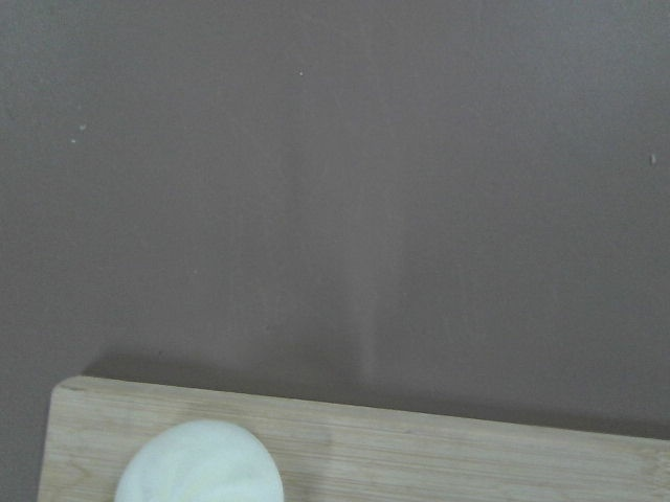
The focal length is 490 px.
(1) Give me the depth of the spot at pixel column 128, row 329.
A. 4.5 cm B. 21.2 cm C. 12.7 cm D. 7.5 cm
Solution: B
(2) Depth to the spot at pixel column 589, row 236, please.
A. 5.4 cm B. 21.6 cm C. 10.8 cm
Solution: B
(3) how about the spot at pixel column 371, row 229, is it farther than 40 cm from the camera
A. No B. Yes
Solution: A
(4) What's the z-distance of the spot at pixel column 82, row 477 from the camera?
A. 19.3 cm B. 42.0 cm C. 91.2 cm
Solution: A
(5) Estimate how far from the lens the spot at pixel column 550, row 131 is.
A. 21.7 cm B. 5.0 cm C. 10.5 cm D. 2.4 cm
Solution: A
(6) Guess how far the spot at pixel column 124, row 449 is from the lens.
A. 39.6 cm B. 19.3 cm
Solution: B
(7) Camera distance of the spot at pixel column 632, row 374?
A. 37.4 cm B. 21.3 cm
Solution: B
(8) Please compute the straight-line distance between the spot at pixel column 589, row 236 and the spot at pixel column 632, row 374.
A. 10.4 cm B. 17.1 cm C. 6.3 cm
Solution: C
